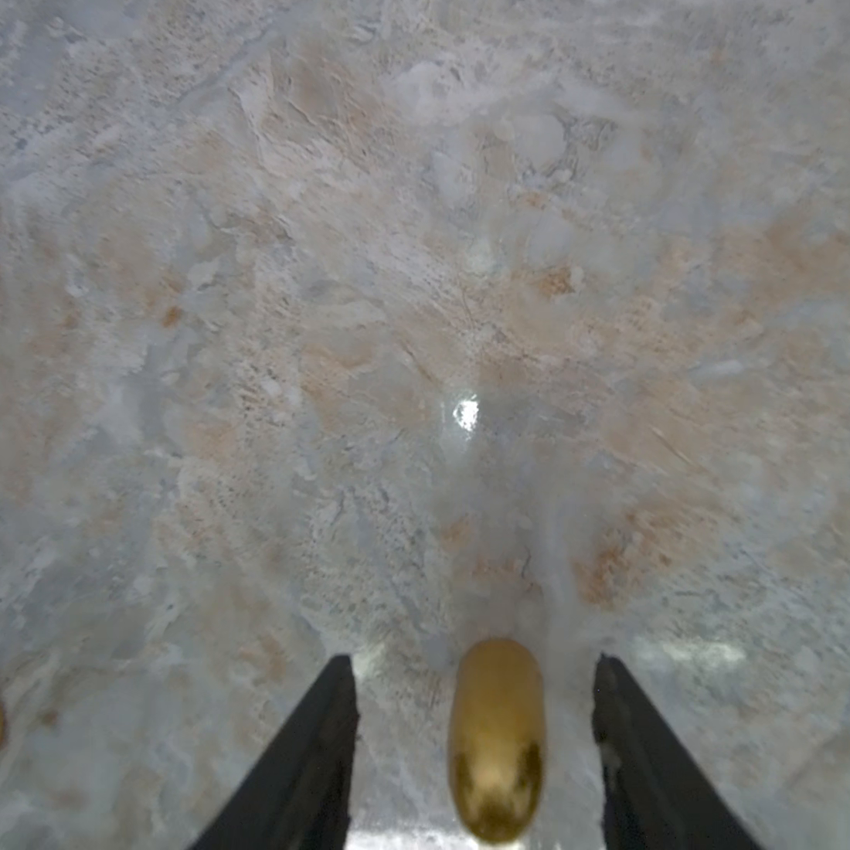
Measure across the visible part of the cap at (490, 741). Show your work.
Real size ≈ 1.7 cm
Opposite edges: (448, 741), (545, 741)
Apparent size = 545 - 448 = 97 px
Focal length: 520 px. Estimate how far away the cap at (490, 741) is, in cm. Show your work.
Depth = focal length * real size / apparent size = 520 * 1.7 / 97 = 9.1 cm
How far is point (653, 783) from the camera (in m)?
0.07
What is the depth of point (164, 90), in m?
0.13
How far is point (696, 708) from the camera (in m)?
0.11
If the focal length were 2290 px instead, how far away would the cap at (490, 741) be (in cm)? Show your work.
Depth = focal length * real size / apparent size = 2290 * 1.7 / 97 = 40.1 cm
